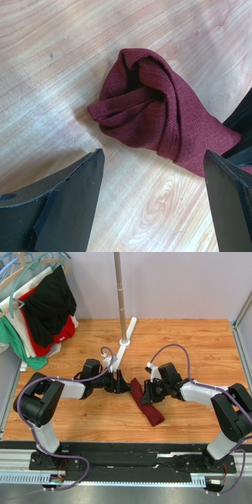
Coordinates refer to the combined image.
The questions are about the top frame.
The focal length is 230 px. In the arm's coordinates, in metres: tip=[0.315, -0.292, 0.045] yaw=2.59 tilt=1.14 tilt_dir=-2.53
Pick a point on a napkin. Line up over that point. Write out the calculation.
Napkin: pixel (154, 113)
Where the gripper would land: (122, 156)
Gap right in the picture ≈ 0.002 m
Gap up in the picture ≈ 0.029 m
Picture right, in the arm's axes = (cos(yaw), sin(yaw)) = (cos(2.59), sin(2.59)) = (-0.852, 0.524)
Picture up, in the arm's axes = (-sin(yaw), cos(yaw)) = (-0.524, -0.852)
Move = gap right * picture right + gap up * picture up = 0.002 * (-0.852, 0.524) + 0.029 * (-0.524, -0.852) = (-0.017, -0.024) m
New position = tip + move = (0.315, -0.292) + (-0.017, -0.024) = (0.298, -0.316) m
Distance to move = sqrt((-0.017)^2 + (-0.024)^2) = 0.029 m
Lined up before moving (within 0.02 m)? 0.029 >= 0.02, so no
